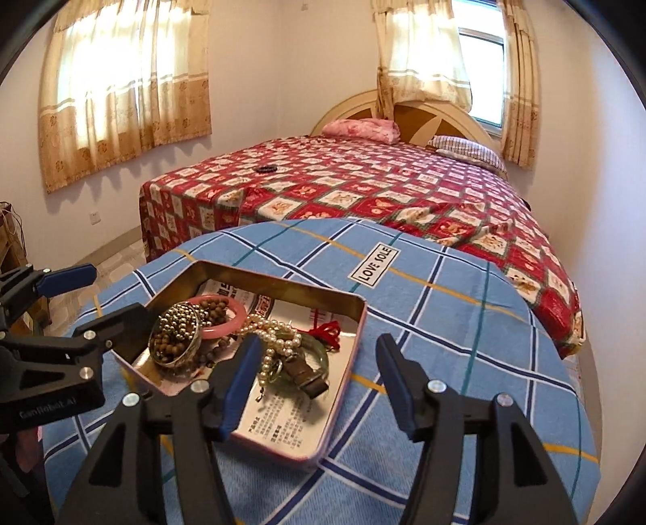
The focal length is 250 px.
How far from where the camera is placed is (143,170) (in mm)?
1469

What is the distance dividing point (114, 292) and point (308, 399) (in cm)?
29.1

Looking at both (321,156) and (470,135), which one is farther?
(470,135)

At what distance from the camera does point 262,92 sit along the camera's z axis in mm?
2063

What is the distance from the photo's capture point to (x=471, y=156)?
1.379 metres

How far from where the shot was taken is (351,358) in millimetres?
164

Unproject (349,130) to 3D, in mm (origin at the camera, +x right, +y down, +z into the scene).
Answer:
(266, -1141, 1703)

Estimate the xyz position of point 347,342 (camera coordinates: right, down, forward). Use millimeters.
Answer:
(30, 63, 228)

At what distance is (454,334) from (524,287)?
223 millimetres

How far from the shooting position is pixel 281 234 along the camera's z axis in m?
0.380

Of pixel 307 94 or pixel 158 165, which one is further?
pixel 307 94

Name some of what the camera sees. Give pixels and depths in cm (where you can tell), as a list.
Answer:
- pearls [279,327]: 20.5 cm
- ring [277,370]
- silver bangle [174,360]

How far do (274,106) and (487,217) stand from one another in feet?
8.711

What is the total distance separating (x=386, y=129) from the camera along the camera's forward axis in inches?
66.48

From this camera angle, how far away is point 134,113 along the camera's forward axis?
3.688 feet

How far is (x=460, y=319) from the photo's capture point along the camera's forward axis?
240mm

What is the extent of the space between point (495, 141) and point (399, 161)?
1.311m

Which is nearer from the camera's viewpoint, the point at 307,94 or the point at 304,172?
the point at 304,172
